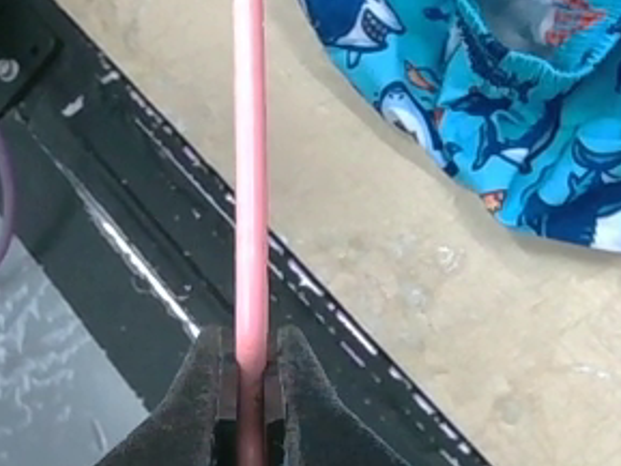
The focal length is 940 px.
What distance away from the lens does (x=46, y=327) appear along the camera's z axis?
0.518 meters

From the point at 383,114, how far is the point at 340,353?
117 mm

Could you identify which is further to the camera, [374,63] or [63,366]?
[63,366]

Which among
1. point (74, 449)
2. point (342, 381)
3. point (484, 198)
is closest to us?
point (484, 198)

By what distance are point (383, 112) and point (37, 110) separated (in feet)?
0.736

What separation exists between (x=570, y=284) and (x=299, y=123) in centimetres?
15.9

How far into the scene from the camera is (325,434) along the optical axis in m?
0.097

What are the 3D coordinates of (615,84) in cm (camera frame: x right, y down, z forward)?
(12.5, -6.1, 39.2)

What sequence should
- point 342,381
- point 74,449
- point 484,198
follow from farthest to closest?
point 74,449 > point 342,381 > point 484,198

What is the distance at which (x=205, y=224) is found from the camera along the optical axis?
1.627 ft

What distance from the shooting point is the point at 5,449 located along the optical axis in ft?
1.687

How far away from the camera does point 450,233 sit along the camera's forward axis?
0.450m

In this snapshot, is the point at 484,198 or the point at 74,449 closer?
the point at 484,198

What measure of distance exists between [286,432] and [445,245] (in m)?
0.359

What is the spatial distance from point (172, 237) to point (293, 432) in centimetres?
41.1

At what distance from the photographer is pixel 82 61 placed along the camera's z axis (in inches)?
21.36

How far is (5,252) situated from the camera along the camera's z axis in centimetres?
51.6

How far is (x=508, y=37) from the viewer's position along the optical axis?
42.1 cm

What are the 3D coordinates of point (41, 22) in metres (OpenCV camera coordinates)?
(-0.162, -0.126, 0.553)

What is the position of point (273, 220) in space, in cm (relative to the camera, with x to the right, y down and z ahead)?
(-2.0, -0.7, 48.5)

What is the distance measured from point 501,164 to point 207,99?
17.8cm

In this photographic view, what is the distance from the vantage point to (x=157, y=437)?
9.6cm
